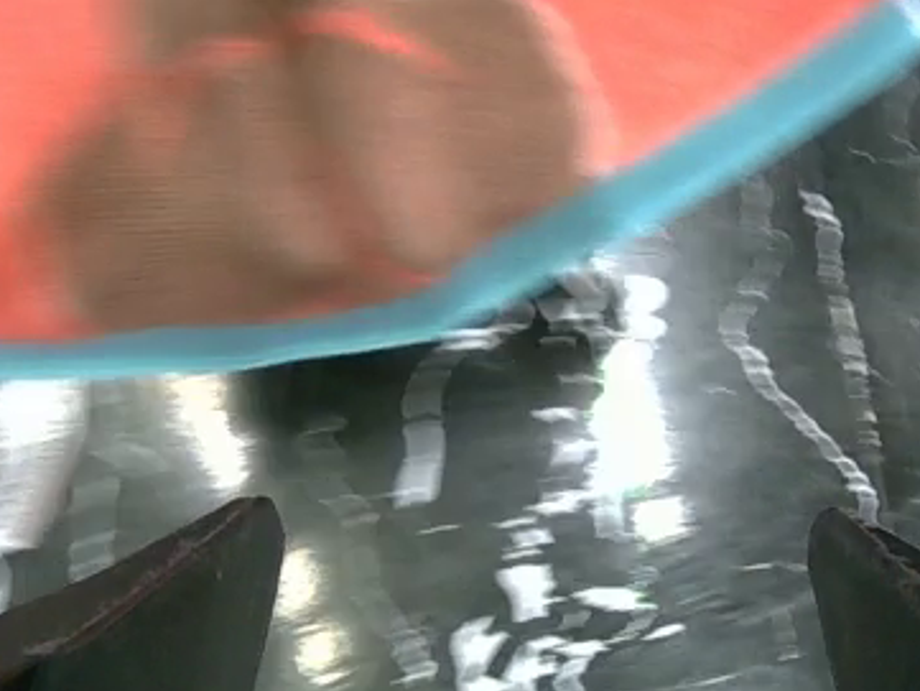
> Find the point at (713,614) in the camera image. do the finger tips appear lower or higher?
Higher
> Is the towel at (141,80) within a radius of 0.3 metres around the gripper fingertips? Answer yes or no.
Yes
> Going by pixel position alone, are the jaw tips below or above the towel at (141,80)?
Below
